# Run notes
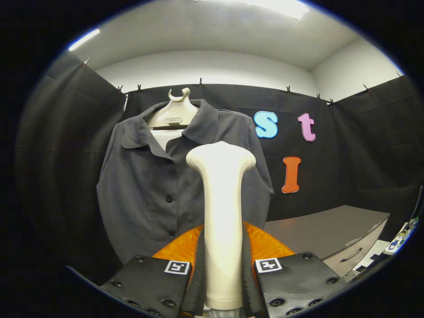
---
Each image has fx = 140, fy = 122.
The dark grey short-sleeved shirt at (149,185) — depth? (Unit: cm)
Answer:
About 31.2 cm.
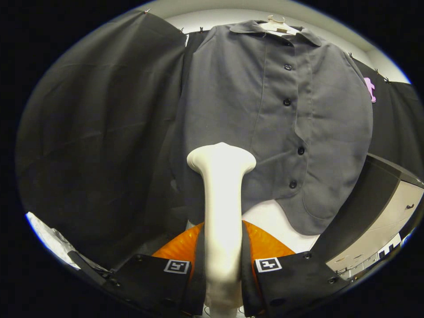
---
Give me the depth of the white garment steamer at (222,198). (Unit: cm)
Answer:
About 13.2 cm.
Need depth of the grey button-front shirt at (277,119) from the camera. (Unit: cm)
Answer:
About 24.2 cm.
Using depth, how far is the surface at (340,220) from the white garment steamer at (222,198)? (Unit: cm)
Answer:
About 36.3 cm.
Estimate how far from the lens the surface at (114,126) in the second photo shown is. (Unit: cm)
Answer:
About 54.4 cm.
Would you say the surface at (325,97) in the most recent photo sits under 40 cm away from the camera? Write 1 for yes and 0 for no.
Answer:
1
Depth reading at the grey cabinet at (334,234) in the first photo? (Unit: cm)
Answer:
About 28.6 cm.
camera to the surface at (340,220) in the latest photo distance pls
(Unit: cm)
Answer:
About 22.7 cm.
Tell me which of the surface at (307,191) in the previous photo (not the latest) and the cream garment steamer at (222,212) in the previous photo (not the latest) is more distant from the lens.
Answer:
The surface at (307,191) in the previous photo (not the latest).
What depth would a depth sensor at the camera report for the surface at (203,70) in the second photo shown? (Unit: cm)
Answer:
About 23.9 cm.
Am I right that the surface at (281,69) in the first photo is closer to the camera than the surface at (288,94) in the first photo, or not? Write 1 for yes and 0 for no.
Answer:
0
